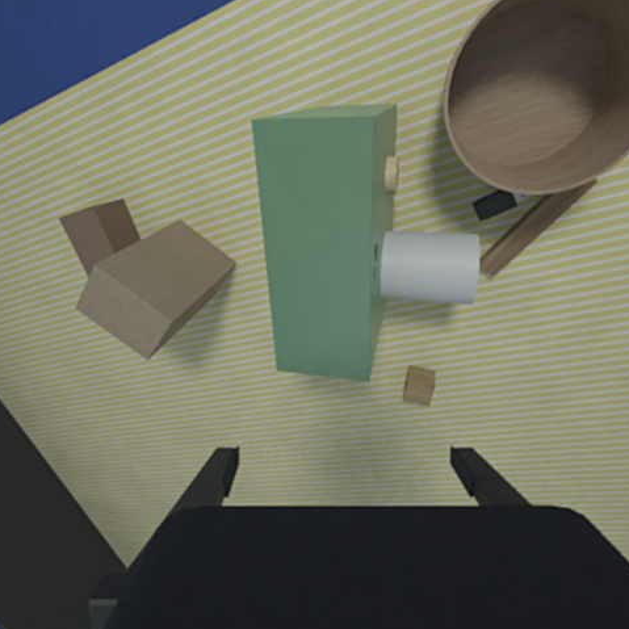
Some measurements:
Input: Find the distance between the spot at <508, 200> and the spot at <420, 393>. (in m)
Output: 0.200 m
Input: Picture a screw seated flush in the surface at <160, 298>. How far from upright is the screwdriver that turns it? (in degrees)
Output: 90 degrees
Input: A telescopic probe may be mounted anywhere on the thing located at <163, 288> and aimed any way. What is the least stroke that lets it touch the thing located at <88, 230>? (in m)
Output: 0.016 m
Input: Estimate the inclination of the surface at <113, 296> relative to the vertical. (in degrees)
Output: 90 degrees
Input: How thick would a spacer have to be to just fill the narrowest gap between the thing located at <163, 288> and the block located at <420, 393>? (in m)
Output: 0.209 m
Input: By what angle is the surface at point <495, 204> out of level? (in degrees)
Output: 0 degrees
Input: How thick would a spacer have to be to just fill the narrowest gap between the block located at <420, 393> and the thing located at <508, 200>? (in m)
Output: 0.163 m
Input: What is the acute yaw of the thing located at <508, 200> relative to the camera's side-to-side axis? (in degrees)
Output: 30 degrees
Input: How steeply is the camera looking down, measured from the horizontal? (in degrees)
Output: 57 degrees
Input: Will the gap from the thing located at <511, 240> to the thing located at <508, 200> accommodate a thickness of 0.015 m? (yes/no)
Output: no
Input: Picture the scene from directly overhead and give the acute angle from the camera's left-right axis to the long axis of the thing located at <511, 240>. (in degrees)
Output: 56 degrees
